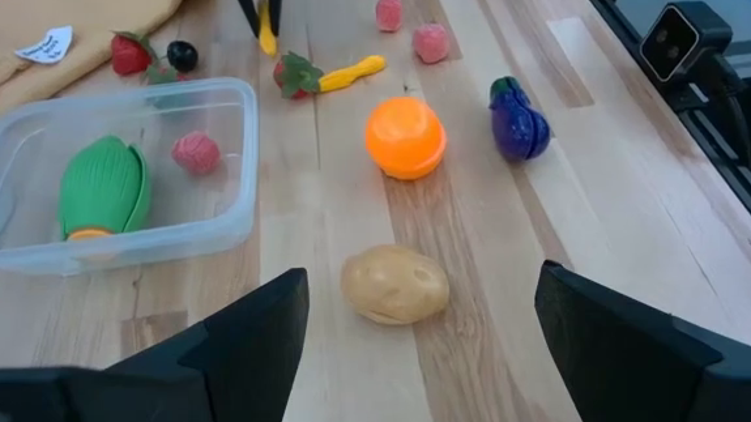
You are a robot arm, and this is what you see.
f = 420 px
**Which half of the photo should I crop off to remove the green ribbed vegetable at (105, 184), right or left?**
Left.

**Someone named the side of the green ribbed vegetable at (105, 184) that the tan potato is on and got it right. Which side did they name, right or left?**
Right.

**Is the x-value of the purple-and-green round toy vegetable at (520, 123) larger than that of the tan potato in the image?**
Yes.

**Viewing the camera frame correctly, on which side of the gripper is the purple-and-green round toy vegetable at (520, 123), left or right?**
Right.

